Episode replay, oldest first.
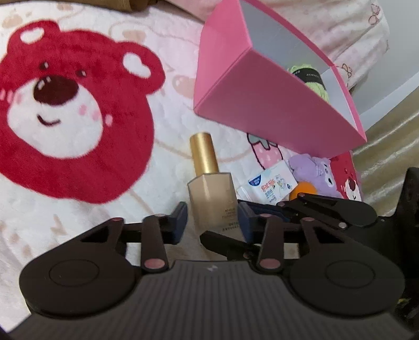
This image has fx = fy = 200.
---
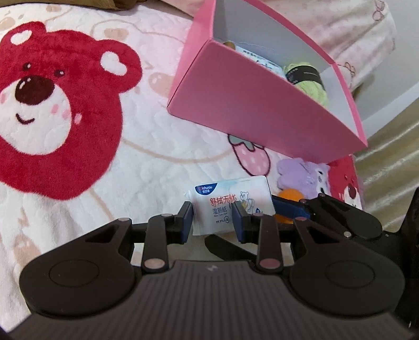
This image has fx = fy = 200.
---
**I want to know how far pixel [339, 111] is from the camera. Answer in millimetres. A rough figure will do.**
287

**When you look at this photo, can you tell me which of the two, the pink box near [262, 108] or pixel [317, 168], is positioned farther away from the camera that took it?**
pixel [317, 168]

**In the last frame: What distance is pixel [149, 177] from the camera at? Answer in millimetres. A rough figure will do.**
173

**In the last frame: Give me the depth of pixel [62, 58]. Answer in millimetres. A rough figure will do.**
150

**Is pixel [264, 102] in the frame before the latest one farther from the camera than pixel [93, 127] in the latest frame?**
Yes.

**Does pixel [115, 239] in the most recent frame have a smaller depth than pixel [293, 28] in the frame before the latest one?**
Yes.

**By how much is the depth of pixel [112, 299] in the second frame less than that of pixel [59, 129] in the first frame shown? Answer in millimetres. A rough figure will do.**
90

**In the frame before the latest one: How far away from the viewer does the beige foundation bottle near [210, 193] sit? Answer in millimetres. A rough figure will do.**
164

